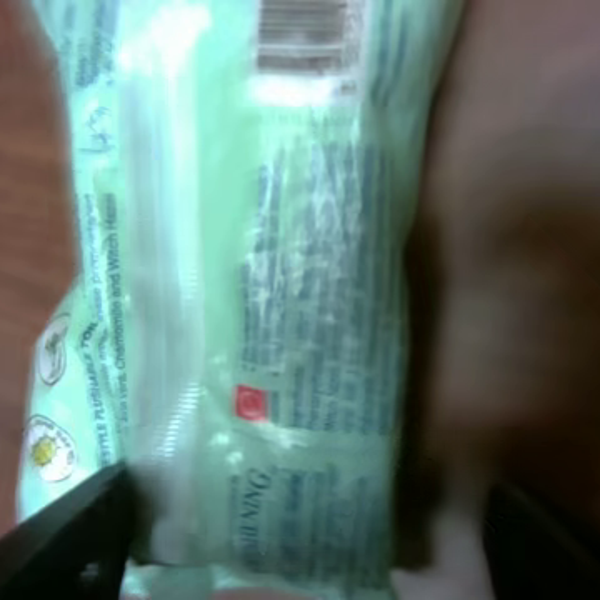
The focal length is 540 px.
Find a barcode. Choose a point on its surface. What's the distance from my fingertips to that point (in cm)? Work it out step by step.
Where the fingertips would meet: at (305, 496), depth ≈ 9.5 cm
Barcode: at (309, 42), depth ≈ 7.6 cm
Ahead = object depth − fingertip depth = 7.6 − 9.5 = -1.9 cm
Right of the fingertips ≈ 0.1 cm
Down from the fingertips ≈ -7.1 cm
Distance = √(ahead² + right² + down²) = √((-1.9)² + 0.1² + (-7.1)²) = 7.4 cm
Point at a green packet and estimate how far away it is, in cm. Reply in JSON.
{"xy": [220, 352], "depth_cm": 8.2}
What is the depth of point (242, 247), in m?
0.080
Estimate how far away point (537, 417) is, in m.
0.094
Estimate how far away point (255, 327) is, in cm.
8.0
